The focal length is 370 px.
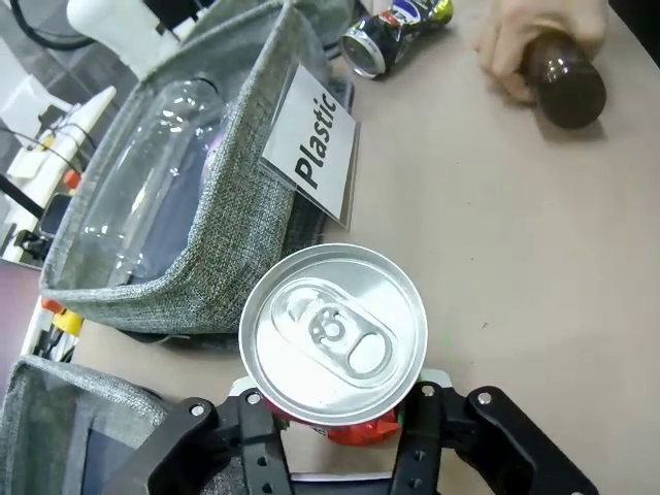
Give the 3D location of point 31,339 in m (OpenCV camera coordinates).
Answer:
(-0.595, 0.170, 0.564)

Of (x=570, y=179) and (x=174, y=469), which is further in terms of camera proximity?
(x=570, y=179)

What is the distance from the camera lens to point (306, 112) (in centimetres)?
26.0

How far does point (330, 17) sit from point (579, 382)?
0.42 metres

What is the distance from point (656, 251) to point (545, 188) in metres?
0.09

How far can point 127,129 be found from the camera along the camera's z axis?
0.35m

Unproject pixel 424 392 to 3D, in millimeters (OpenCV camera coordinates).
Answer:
(29, 42, 108)

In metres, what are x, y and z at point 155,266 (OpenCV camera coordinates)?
(-0.157, 0.011, 0.311)

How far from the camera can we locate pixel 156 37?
611 millimetres

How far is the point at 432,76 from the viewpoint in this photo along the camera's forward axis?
32.0 cm

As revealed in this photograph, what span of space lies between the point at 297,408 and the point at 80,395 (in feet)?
0.91

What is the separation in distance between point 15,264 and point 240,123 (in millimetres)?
787

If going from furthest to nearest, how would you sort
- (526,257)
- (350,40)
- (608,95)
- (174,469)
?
(350,40)
(608,95)
(526,257)
(174,469)

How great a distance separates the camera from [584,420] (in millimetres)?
149

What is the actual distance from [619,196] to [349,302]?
0.21 meters

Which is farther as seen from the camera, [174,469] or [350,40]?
[350,40]

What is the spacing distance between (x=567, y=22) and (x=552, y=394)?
0.24 meters

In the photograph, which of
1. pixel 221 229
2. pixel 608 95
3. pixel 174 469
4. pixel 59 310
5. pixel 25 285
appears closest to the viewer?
pixel 174 469

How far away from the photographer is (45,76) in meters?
2.55

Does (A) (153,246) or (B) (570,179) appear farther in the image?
(A) (153,246)

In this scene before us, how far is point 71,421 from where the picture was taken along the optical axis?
0.26 metres

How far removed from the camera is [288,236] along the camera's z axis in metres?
0.25

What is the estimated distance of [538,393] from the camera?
166 mm
